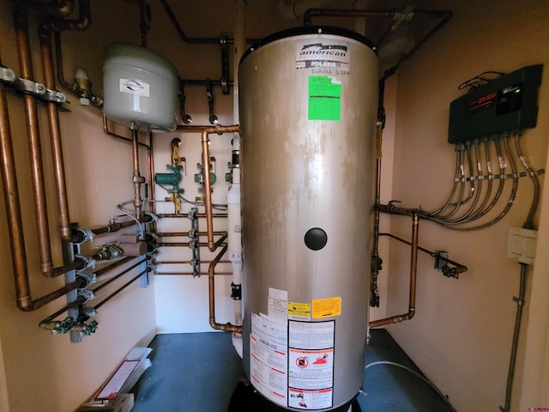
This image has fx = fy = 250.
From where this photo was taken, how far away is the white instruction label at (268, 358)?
895 mm

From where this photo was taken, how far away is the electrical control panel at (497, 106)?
955 mm

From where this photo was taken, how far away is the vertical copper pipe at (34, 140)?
893 mm

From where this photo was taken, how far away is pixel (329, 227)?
812 mm

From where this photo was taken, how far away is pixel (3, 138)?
803 mm

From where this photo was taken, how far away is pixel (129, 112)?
1083 mm

